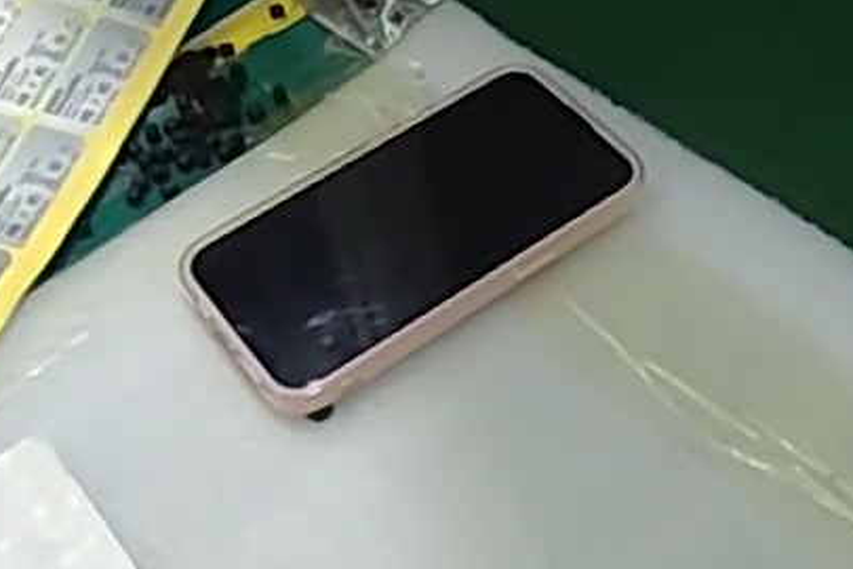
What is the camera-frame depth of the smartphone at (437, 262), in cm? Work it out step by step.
Edge pixels: (229, 353), (584, 112)
Physical span across the line of sight ≈ 14.4 cm
Apparent span = √((584 − 229)² + (353 − 112)²) = 429 px
Focal length ≈ 1280 px
Distance = focal length × physical span / apparent span = 1280 × 14.4 / 429 = 43.0 cm
